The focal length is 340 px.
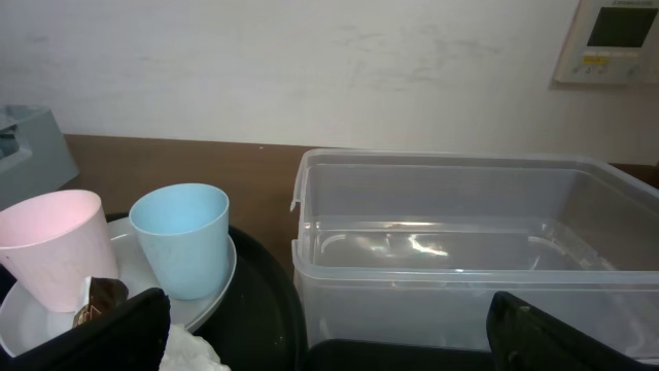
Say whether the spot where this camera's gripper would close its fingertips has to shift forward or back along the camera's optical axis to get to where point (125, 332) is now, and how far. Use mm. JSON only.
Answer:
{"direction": "back", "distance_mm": 20}

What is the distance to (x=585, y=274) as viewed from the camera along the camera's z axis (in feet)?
0.656

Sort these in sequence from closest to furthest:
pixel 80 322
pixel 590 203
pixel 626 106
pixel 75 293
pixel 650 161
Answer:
pixel 80 322, pixel 75 293, pixel 590 203, pixel 626 106, pixel 650 161

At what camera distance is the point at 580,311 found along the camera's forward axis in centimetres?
22.5

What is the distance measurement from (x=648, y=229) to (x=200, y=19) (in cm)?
62.7

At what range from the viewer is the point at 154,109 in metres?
0.613

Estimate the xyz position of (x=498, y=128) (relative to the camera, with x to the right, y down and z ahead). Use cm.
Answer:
(30.6, -10.0, 59.0)

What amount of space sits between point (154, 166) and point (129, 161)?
5.1cm

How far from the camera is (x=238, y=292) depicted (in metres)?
0.310

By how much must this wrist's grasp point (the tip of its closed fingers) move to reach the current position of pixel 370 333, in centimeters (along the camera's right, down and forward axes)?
(3.0, 6.8, 13.6)

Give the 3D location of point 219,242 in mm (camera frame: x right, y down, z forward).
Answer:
(-86, 47, 270)

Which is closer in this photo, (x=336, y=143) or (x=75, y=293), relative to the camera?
(x=75, y=293)

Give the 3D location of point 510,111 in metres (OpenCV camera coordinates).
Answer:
(0.318, -0.126, 0.575)

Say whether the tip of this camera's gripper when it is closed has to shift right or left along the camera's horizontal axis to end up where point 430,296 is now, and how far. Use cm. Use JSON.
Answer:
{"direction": "right", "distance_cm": 6.5}

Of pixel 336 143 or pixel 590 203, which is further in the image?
pixel 336 143

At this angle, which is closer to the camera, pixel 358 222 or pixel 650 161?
pixel 358 222

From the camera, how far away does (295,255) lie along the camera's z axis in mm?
209

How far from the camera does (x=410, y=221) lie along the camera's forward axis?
403mm

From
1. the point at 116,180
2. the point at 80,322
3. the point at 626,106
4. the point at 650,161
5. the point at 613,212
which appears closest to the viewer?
the point at 80,322

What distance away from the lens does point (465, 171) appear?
365 millimetres

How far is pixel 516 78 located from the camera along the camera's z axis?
0.547 m

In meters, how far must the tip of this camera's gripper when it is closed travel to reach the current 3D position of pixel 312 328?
0.156

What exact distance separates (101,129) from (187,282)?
52.1 cm

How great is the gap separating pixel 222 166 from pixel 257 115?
121mm

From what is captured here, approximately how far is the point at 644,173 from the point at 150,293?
78.1cm

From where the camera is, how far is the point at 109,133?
64.1 cm

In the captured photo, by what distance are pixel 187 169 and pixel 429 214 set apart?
374 mm
